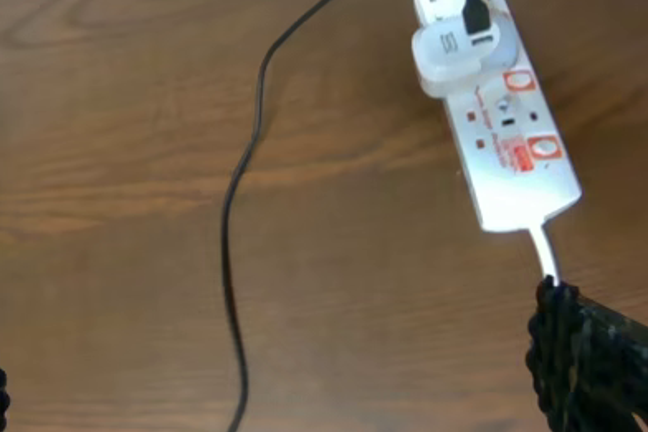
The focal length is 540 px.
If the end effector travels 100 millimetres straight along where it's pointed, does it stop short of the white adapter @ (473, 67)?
yes

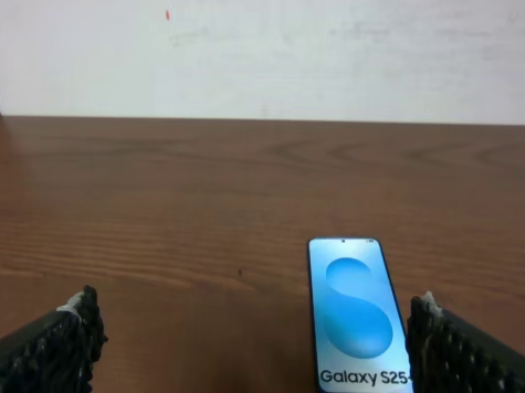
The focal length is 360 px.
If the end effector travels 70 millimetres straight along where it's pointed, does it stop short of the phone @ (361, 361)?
yes

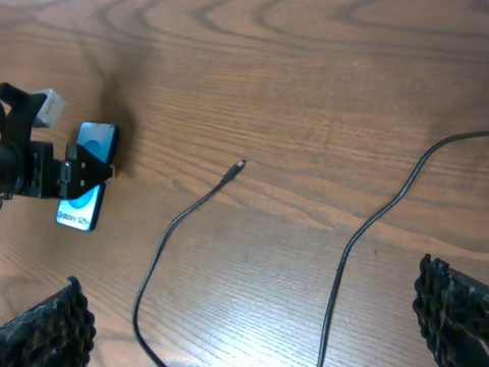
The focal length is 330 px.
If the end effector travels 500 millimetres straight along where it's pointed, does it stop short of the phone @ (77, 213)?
no

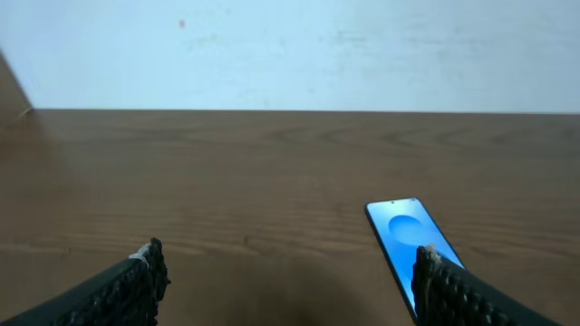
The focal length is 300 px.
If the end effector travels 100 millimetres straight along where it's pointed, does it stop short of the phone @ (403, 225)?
yes

